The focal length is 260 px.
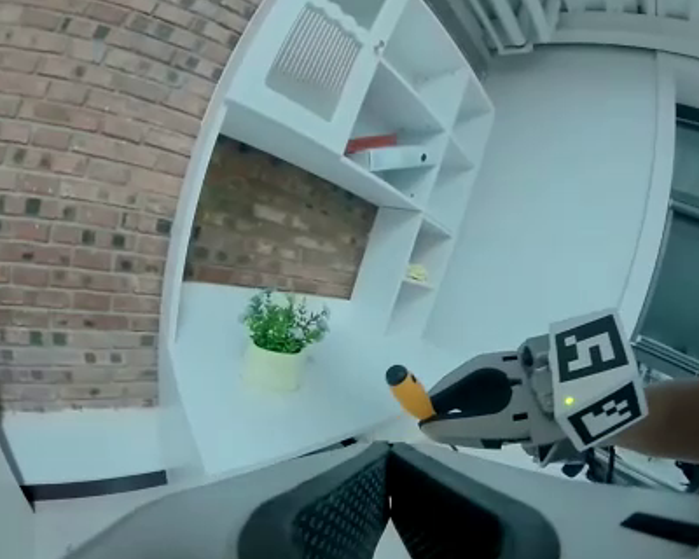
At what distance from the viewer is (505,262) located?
1.182 metres

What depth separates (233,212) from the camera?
830mm

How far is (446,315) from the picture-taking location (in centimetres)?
135.8

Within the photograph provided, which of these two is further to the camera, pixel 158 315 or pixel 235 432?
pixel 158 315

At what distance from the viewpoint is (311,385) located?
535mm

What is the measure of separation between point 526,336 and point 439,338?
0.463 meters

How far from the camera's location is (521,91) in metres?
1.242

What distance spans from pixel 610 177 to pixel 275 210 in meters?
1.489

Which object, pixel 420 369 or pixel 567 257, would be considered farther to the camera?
pixel 567 257

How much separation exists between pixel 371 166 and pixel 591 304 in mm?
1086

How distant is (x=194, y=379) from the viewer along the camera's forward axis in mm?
429

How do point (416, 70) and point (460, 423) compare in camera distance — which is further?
point (416, 70)

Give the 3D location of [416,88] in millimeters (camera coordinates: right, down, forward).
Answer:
(266, -844, 1016)

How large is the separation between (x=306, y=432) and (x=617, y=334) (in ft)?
1.380

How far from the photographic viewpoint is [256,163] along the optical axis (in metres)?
0.826

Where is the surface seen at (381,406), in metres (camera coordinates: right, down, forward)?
(0.065, 0.270, 0.520)

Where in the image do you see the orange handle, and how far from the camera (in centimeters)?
[404, 390], 20.3 centimeters

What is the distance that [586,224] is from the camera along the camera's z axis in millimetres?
939
